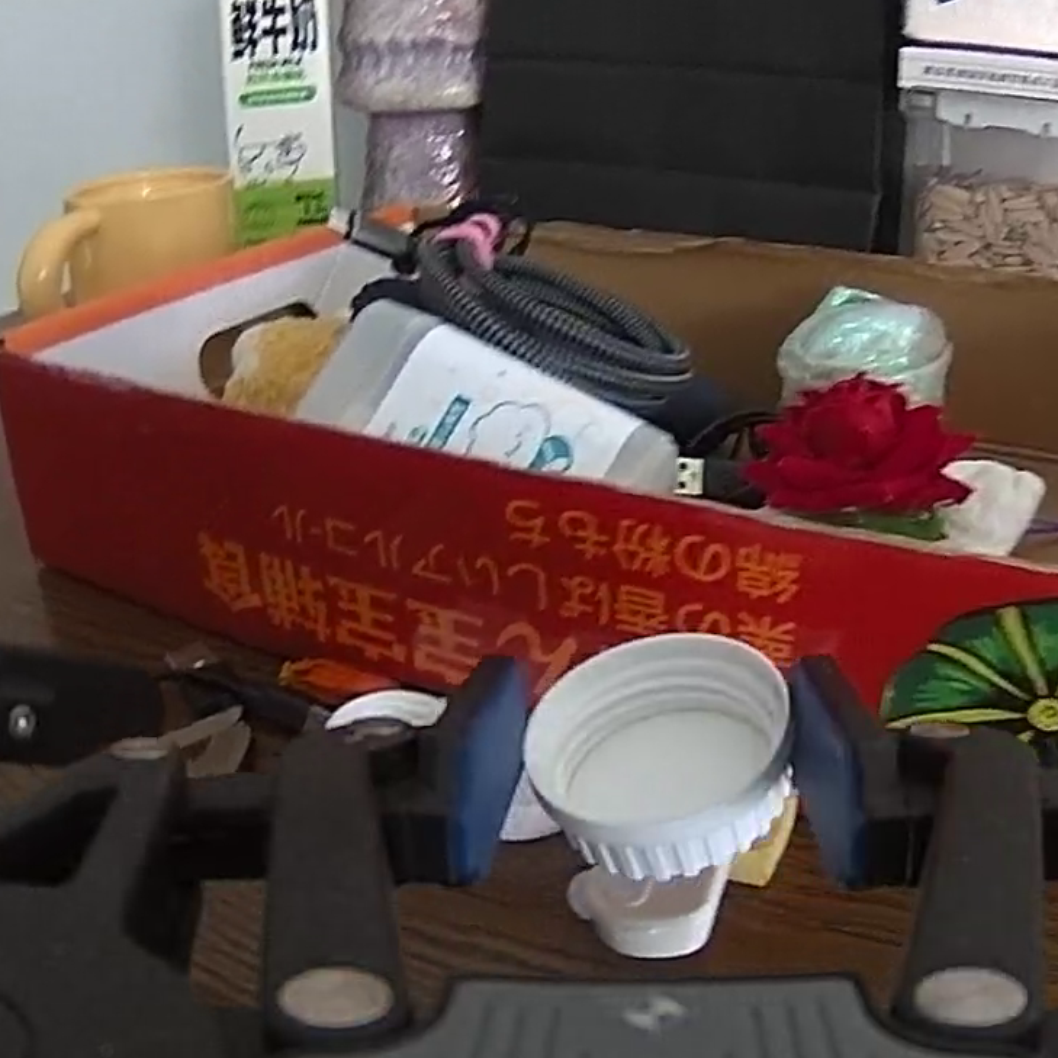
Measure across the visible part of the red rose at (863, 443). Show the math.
Real size ≈ 5.7 cm
Edges: (761, 442), (972, 446)
Size in pixels = √((972 − 761)² + (446 − 442)²) = 211 px
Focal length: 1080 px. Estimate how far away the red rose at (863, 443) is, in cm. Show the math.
Depth = focal length × real size / size in pixels = 1080 × 5.7 / 211 = 29.2 cm
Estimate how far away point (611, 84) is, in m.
0.64
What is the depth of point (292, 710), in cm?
23.2
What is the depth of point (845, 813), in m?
0.10
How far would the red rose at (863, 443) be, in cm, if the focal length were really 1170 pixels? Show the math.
Depth = focal length × real size / size in pixels = 1170 × 5.7 / 211 = 31.6 cm
